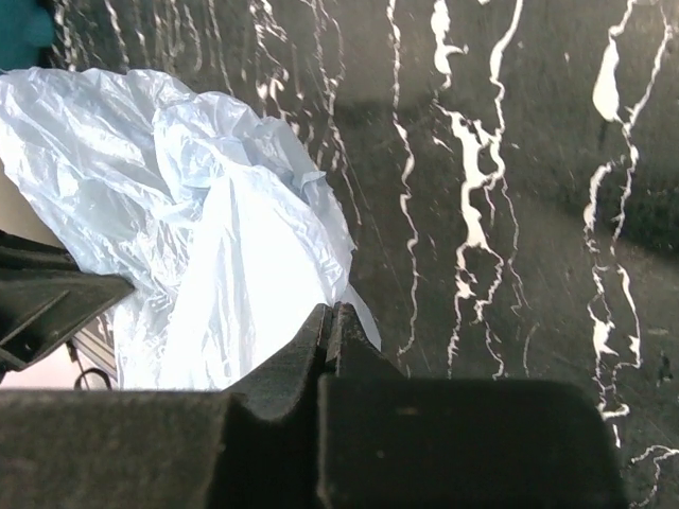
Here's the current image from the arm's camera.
The distance from the camera to the point at x=162, y=228 is 9.7 inches.
Of the point at x=282, y=22 and the point at x=282, y=142, nearest the camera position is the point at x=282, y=142.
In camera coordinates, the point at x=346, y=69 has a depth of 9.4 inches.
Between the point at x=497, y=119 and the point at x=308, y=48, the more distant from the lens is the point at x=308, y=48.
The camera sees the point at x=413, y=22 at a depth of 8.1 inches.
